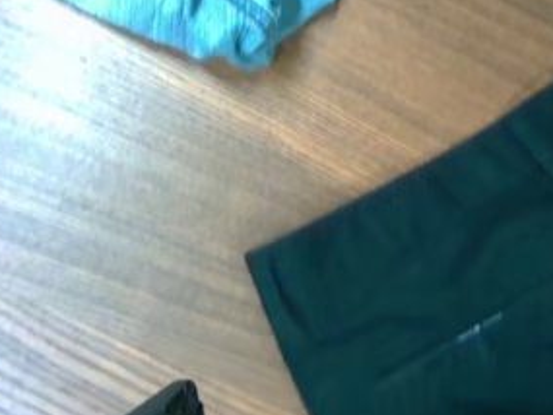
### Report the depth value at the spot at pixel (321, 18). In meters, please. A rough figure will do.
Looks like 0.34 meters.

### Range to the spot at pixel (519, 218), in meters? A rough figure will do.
I'd say 0.34 meters.

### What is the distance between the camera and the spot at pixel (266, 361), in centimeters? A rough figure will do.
Roughly 33 centimeters from the viewpoint.

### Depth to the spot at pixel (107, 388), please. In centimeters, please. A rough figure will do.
It's 33 centimeters away.

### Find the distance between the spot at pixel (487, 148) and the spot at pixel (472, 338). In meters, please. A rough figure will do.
Around 0.11 meters, point to point.

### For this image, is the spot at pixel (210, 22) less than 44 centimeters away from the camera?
yes

